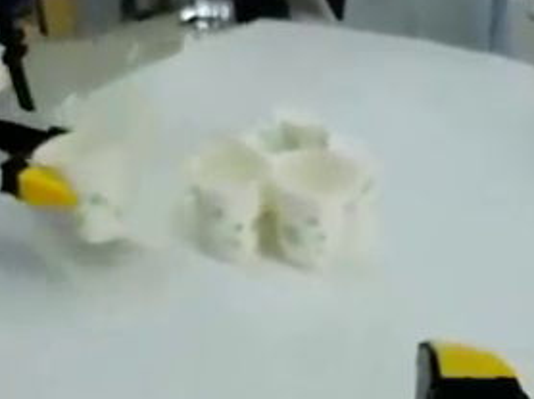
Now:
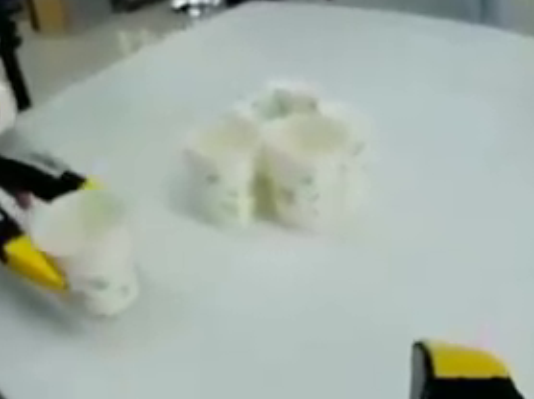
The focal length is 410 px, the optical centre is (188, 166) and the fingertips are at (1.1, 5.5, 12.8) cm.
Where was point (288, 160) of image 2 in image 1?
[295, 199]
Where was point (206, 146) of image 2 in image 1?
[211, 178]
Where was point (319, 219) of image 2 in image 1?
[325, 259]
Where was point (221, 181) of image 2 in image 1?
[226, 216]
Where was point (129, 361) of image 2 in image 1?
[124, 384]
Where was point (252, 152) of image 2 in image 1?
[258, 186]
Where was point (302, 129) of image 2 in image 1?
[310, 166]
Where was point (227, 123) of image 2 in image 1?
[233, 152]
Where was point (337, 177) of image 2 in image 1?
[344, 216]
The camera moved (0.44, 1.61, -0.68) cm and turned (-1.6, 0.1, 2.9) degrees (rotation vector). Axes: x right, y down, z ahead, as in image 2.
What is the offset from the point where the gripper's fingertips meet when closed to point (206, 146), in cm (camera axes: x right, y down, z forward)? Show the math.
In image 1: (211, 178)
Lens distortion: small
With the camera's turn undone = (211, 178) rotated by (1.6, -0.1, -2.9) degrees = (211, 165)
Disparity in y = 165 - 146 = 19 px
Pixels from centre = 165 - 166 = -1 px
Depth = (focal length * move down - pixels from centre * move ahead) / disparity = (410 * 1.61 - (-1) * (-0.68)) / 19 = (660.1 - 0.68) / 19 = 659.42 / 19 = 34.7 cm
Right of the camera = (x - centre x) * depth / focal length = (206 - 188) * 34.7 / 410 = 1.5 cm
Down from the camera = (y - centre y) * depth / focal length = (146 - 166) * 34.7 / 410 = -1.7 cm
Offset = (right, down, depth) - fingertips = (1.5, -1.7, 34.7) - (1.1, 5.5, 12.8) = (0.4, -7.2, 21.9) cm
Between the fingers? no
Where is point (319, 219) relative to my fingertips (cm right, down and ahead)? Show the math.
In image 1: (325, 259)
Lens distortion: too large to triangulate
Estimated depth ≈ 35.0 cm
Right of the camera ≈ 11.7 cm
Down from the camera ≈ 4.8 cm
Offset = (right, down, depth) - fingertips = (11.7, 4.8, 35.0) - (1.1, 5.5, 12.8) = (10.6, -0.7, 22.2) cm
Between the fingers? no
